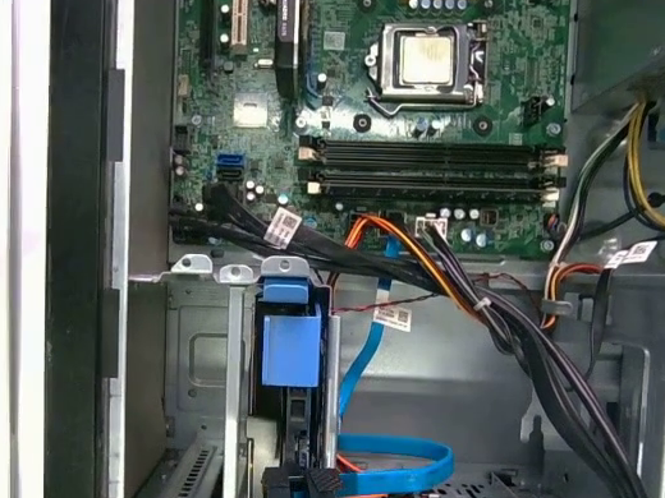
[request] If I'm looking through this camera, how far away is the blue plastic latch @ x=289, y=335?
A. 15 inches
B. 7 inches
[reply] B. 7 inches
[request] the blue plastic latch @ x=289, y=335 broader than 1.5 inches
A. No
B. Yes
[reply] A. No
